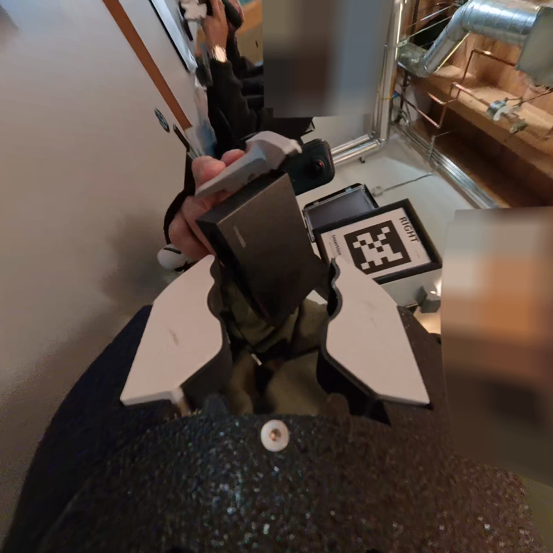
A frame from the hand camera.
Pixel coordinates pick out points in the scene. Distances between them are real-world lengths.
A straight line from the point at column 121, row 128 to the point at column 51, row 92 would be 8.0 centimetres long.
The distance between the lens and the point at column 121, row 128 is 26.9 centimetres.
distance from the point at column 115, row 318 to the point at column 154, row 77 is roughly 44.8 centimetres
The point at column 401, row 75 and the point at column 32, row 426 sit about 476.1 centimetres from each other.
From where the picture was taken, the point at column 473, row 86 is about 269.7 centimetres away.
